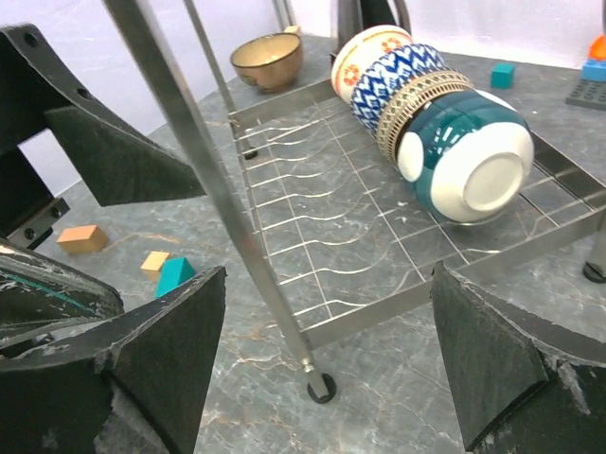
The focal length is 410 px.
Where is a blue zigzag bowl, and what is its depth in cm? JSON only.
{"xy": [413, 61], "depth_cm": 41.3}
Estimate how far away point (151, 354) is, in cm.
8.7
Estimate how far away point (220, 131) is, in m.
0.67
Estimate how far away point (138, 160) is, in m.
0.22
